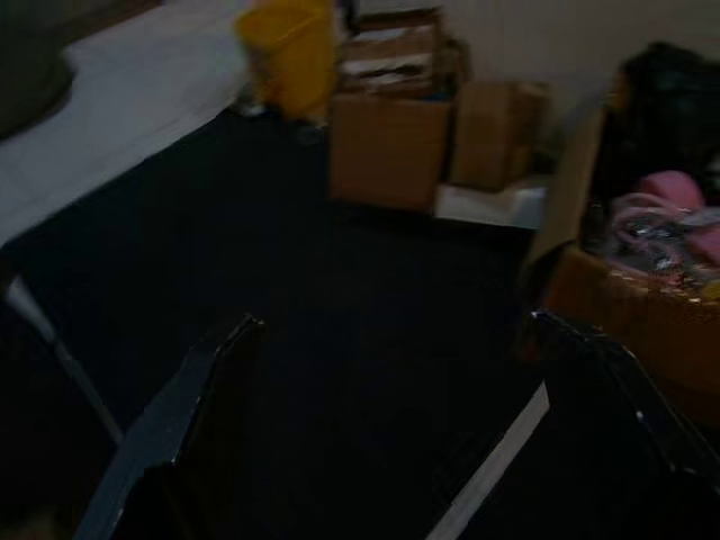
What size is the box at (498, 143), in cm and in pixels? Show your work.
Real span ≈ 22.1 cm
Endpoints: (494, 192), (504, 82)
Apparent span = √((504 - 494)² + (192 - 82)²) = 110 px
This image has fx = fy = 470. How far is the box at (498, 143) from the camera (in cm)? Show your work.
Distance = focal length · real span / apparent span = 470 · 22.1 / 110 = 94.4 cm
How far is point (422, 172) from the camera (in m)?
1.049
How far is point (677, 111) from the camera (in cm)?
73.8
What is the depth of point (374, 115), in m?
1.023
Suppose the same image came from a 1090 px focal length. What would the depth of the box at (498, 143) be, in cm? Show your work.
Distance = focal length · real span / apparent span = 1090 · 22.1 / 110 = 219.0 cm
